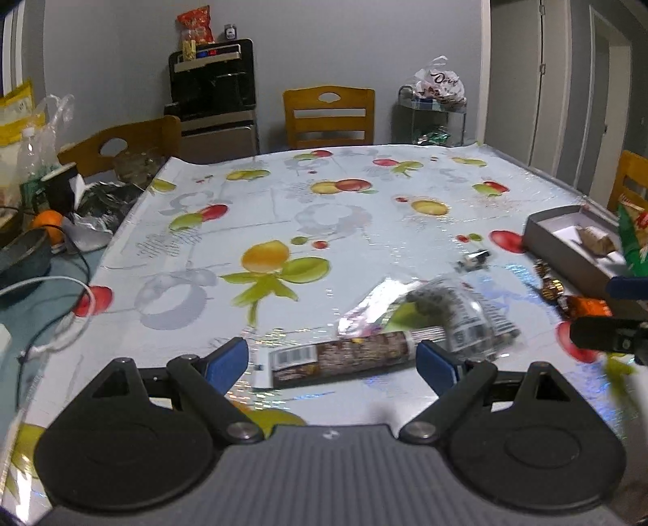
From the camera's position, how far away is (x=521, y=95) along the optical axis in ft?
6.027

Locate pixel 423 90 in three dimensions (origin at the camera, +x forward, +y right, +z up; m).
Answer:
(1.202, 0.452, 0.862)

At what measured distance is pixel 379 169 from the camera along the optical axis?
1.818 feet

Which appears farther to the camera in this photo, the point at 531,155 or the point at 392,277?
the point at 531,155

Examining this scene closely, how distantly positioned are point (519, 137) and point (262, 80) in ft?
7.016

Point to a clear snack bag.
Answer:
(450, 316)

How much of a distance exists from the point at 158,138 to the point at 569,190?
91.9cm

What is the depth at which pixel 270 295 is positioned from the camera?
266mm

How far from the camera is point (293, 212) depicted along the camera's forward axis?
15.88 inches

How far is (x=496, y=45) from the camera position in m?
1.792

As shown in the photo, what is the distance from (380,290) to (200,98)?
1321mm

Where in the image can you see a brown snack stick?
(340,359)

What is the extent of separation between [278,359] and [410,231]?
233 millimetres

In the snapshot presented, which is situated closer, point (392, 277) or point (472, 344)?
point (472, 344)

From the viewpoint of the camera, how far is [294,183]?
1.642 ft

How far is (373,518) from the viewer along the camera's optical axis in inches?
1.41

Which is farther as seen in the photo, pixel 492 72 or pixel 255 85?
pixel 492 72

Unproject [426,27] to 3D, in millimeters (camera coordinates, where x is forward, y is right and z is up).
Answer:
(1152, 518, 1299)

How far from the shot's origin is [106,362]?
194 millimetres

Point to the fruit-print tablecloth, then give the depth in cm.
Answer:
(284, 211), 41.0 cm
